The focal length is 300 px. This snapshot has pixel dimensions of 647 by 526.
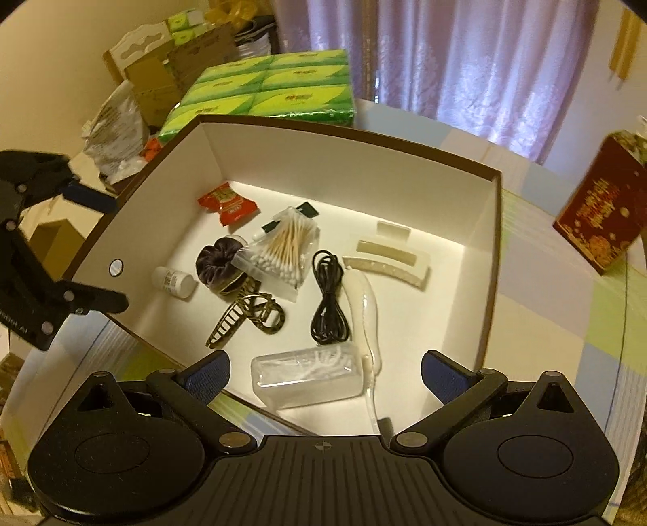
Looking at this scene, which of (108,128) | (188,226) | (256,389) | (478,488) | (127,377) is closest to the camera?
(478,488)

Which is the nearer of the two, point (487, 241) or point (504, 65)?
point (487, 241)

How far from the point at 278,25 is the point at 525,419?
1.65 meters

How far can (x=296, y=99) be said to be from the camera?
335 millimetres

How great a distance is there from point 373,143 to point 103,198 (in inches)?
9.74

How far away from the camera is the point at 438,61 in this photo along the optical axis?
97.3 cm

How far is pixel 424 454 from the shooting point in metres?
0.05

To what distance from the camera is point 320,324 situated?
27.6cm

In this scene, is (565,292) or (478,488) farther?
(565,292)

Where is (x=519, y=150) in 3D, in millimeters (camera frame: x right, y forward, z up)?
(898, 1076, 591)

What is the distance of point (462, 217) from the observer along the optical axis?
0.29 m

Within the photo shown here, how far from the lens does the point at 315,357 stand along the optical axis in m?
0.22

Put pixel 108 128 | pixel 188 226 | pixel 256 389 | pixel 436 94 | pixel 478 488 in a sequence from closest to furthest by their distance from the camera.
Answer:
pixel 478 488 < pixel 256 389 < pixel 188 226 < pixel 108 128 < pixel 436 94

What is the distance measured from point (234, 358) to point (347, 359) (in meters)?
0.12

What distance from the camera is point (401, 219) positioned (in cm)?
33.3

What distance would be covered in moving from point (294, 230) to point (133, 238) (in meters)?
0.18

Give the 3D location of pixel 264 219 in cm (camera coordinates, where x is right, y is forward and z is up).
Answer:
(-7.2, 36.0, 7.3)

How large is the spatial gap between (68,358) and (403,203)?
0.46 m

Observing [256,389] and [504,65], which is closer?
[256,389]

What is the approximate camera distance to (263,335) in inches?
11.44

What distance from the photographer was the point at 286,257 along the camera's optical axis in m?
0.30

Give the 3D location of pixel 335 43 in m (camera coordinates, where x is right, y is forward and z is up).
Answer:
(0.055, 1.062, 1.068)

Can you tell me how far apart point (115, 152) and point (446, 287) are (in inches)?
43.98
